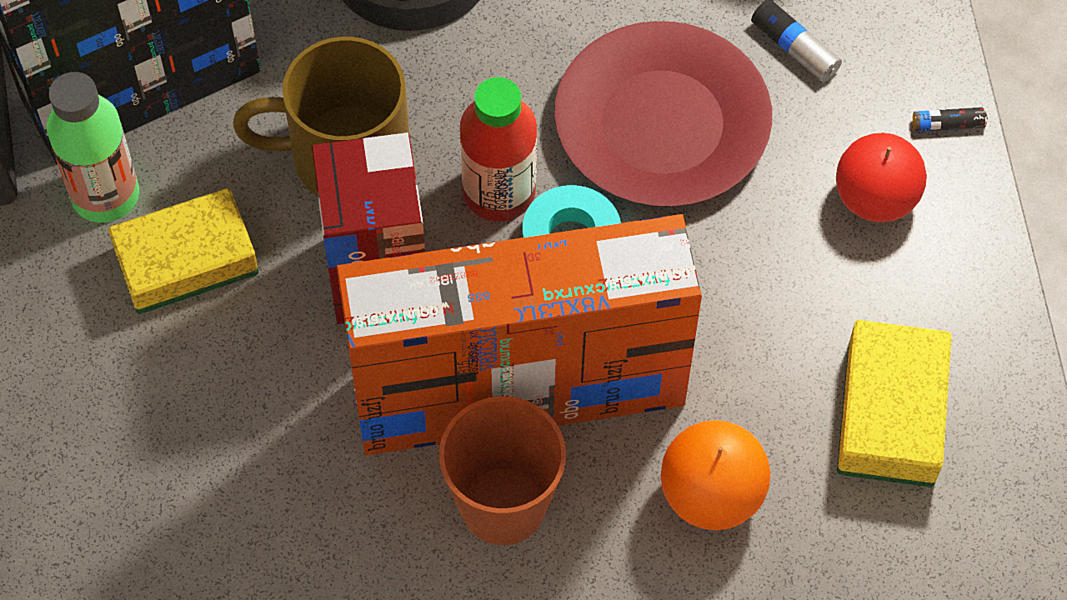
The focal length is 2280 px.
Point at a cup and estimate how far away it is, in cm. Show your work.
Position in the image: (503, 467)
Endpoints: (470, 530), (525, 401)
Span in pixels = √((525 − 470)² + (530 − 401)²) = 140 px
Actual span ≈ 9.0 cm
Depth = focal length × actual span ÷ span in pixels = 2280 × 9.0 ÷ 140 = 146.6 cm
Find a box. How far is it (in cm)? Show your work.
Position in the image: (522, 328)
Endpoints: (350, 360), (699, 308)
Span in pixels = √((699 − 350)² + (360 − 308)²) = 353 px
Actual span ≈ 21.2 cm
Depth = focal length × actual span ÷ span in pixels = 2280 × 21.2 ÷ 353 = 136.9 cm
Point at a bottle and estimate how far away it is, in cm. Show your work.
Position in the image: (498, 152)
Endpoints: (460, 149), (536, 149)
Span in pixels = 536 − 460 = 76 px
Actual span ≈ 5.0 cm
Depth = focal length × actual span ÷ span in pixels = 2280 × 5.0 ÷ 76 = 150.0 cm
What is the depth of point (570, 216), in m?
1.56
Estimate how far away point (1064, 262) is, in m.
2.30
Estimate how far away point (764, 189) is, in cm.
157.7
